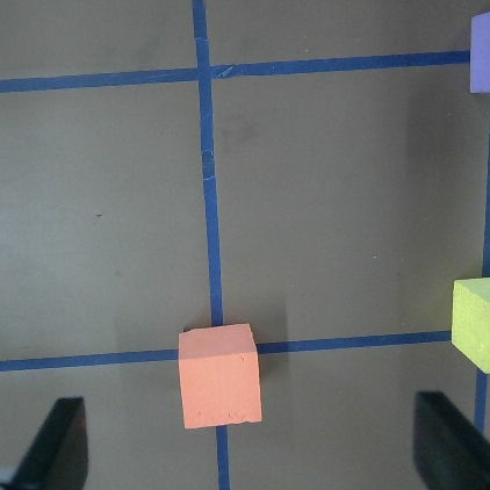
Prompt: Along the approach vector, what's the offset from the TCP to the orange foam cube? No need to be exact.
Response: Roughly 24 cm.

